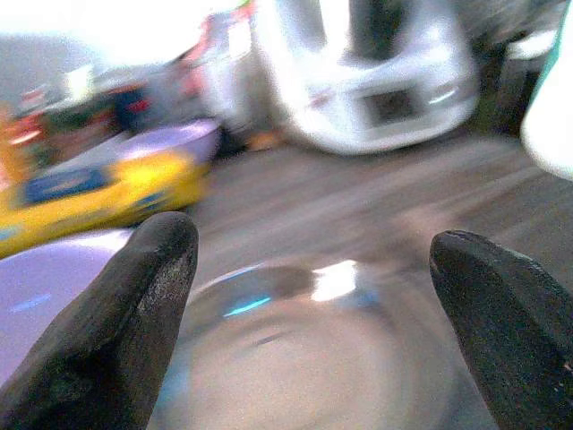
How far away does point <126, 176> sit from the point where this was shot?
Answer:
About 35.8 cm.
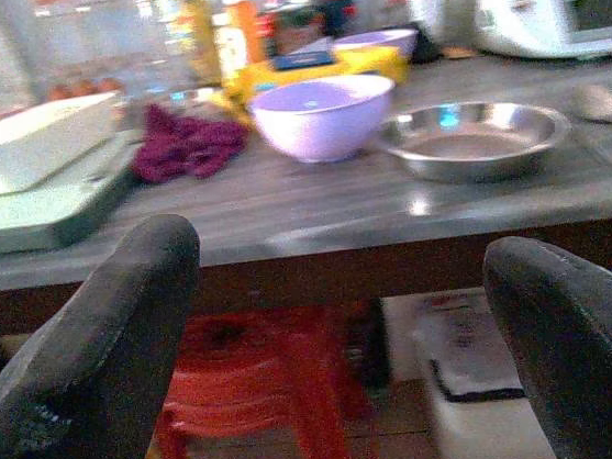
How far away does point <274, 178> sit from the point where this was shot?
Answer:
About 39.3 cm.
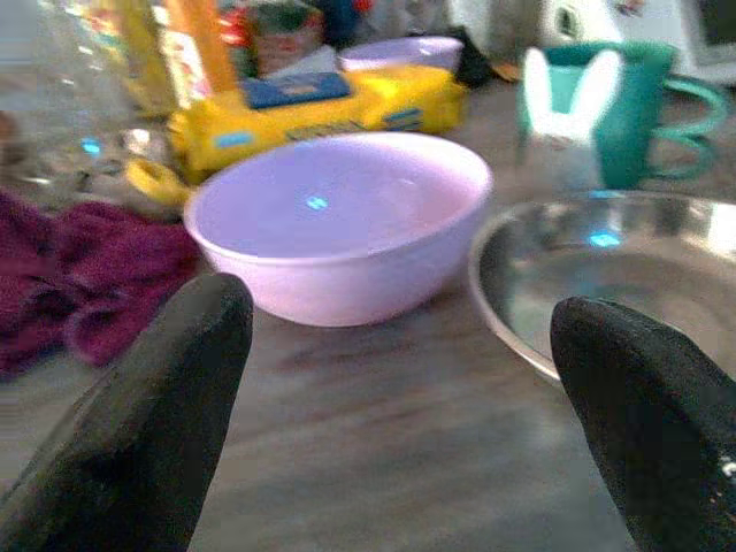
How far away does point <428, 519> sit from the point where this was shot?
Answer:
About 13.4 cm.
